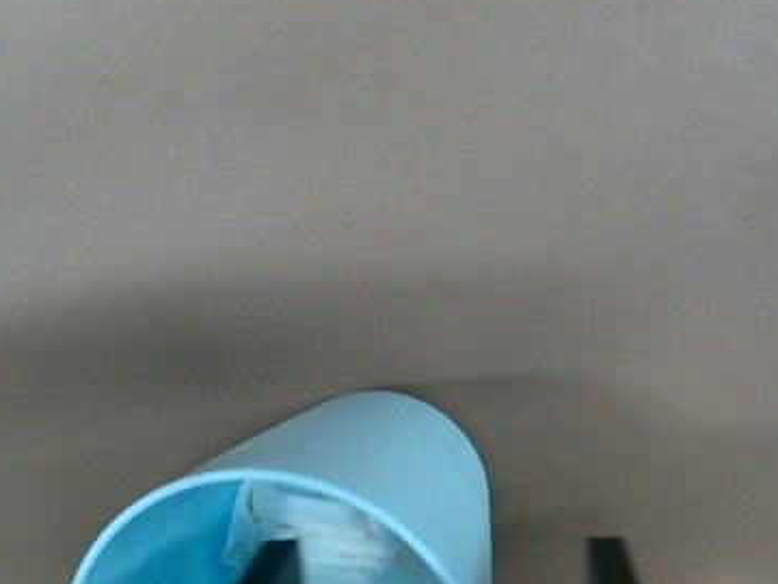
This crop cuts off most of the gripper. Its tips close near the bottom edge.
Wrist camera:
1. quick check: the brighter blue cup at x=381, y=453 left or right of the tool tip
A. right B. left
B
